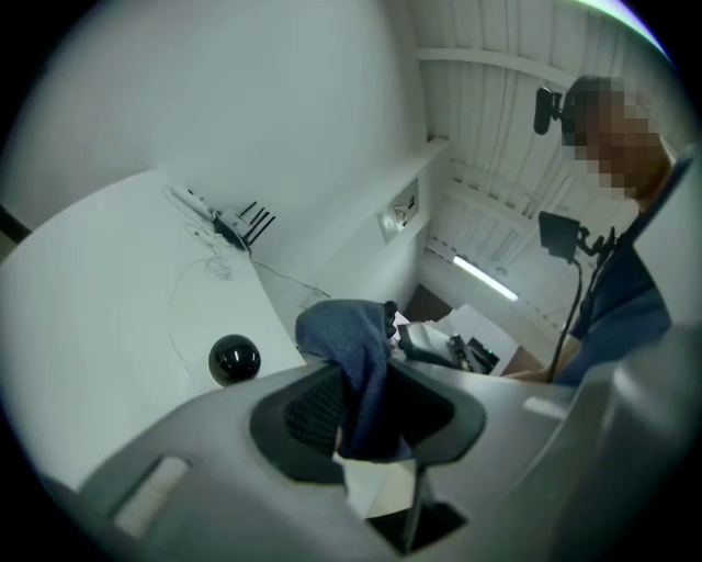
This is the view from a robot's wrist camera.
Assess if the point at (456,305) is at a larger distance from the camera than the point at (262,323). (Y/N) Y
i need the depth for the point at (262,199)
Round it. 0.8 m
Which is closer to the camera if you compare the point at (436,296) and the point at (428,355)? the point at (428,355)
Depth to the point at (444,206), please. Round it. 2.3 m
